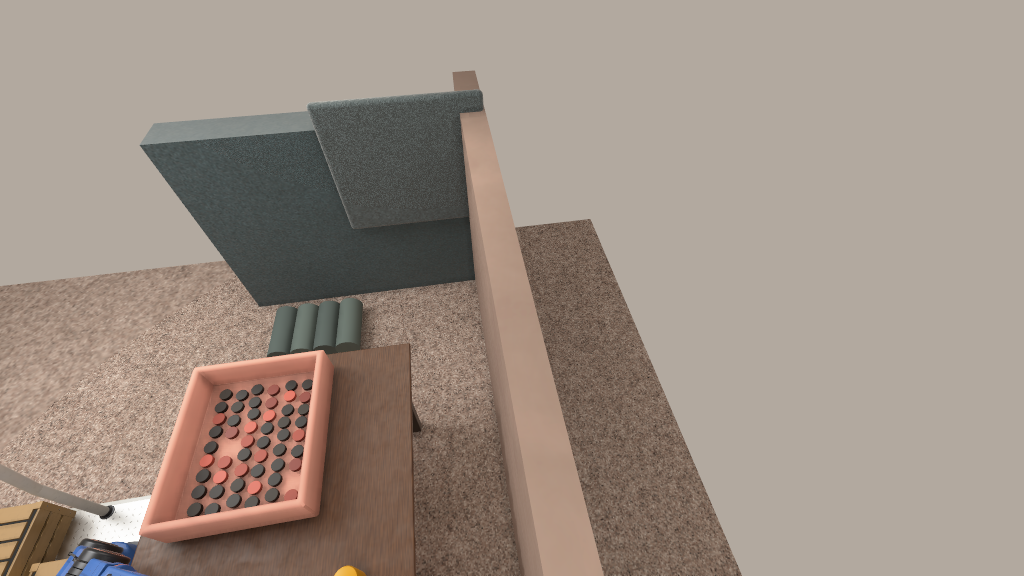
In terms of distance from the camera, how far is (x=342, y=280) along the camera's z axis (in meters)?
3.03

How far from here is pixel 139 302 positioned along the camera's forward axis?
10.215ft

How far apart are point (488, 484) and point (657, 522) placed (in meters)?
0.89

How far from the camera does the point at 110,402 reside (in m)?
2.63

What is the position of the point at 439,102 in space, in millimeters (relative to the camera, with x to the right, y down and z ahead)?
(-357, -914, 2130)

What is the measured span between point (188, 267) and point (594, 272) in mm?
3125

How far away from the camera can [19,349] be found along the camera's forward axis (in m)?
2.86

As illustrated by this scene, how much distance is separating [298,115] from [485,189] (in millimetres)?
1218

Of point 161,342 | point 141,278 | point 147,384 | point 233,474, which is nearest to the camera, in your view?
point 233,474

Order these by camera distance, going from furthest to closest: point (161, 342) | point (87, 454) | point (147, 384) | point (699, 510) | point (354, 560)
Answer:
point (161, 342) > point (147, 384) > point (87, 454) > point (699, 510) > point (354, 560)

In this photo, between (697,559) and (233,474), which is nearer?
(233,474)

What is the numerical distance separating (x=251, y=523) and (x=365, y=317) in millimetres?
1666

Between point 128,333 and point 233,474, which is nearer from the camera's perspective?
point 233,474

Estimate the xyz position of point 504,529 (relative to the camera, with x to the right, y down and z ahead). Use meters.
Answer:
(-0.038, 1.229, 2.199)

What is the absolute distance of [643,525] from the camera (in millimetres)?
2213

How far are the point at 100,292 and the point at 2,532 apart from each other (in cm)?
193.1

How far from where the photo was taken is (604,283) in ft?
10.63

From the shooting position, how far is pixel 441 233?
284.8 cm

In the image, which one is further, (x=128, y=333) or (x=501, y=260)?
(x=128, y=333)

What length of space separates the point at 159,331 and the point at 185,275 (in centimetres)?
51.2

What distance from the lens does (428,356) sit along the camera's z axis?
2.84 m

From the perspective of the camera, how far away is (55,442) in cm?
247.2

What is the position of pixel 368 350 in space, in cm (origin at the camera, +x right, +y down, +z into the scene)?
(-66.4, 28.9, 199.9)
